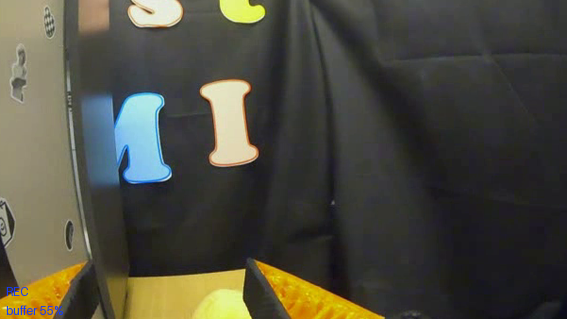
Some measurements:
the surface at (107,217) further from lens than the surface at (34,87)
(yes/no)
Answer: yes
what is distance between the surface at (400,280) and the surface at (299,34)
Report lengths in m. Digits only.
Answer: 0.973
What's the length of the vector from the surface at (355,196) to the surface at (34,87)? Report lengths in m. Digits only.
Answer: 0.895
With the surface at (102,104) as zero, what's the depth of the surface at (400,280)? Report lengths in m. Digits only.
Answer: 0.326
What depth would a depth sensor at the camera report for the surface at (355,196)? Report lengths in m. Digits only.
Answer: 0.940
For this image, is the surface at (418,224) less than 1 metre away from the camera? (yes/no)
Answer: yes
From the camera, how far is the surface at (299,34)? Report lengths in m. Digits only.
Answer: 1.023
